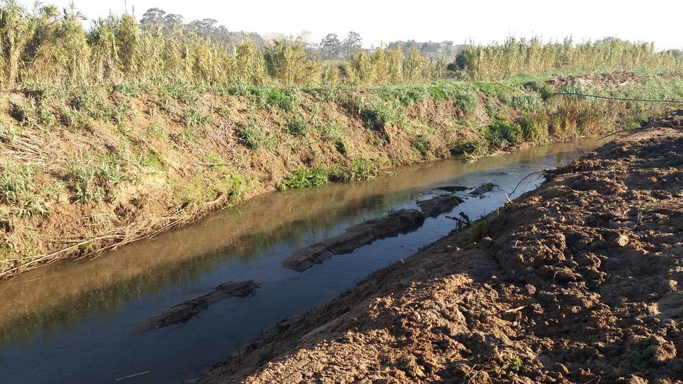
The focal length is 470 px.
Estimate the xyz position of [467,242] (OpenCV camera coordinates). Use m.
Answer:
(1.66, 0.66, 6.19)

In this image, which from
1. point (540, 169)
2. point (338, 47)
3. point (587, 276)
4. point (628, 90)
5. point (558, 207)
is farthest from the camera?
point (338, 47)

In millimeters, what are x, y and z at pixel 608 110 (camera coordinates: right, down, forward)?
(11802, -3602, 20781)

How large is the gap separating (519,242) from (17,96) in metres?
10.4

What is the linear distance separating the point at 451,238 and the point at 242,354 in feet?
11.9

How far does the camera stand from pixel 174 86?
12.6 metres

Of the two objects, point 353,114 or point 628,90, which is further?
point 628,90

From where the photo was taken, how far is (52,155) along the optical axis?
9.02 metres

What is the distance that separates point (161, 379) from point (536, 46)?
101ft

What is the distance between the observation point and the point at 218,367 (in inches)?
195

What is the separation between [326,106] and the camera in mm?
15211

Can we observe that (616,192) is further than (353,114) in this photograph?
No

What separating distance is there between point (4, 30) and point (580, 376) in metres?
14.2

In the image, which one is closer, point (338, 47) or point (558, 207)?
point (558, 207)

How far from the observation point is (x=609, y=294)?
385 cm

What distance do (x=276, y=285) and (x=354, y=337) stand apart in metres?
3.37

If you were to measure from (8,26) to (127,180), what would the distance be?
237 inches

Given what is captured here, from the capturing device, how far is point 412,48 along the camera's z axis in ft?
95.3

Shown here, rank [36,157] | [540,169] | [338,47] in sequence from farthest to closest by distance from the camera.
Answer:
[338,47], [540,169], [36,157]

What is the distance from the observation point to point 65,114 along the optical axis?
32.7 feet

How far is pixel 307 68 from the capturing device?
770 inches

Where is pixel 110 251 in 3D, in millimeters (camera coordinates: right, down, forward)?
(-4154, 1063, 8430)

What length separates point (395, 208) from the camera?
1066cm
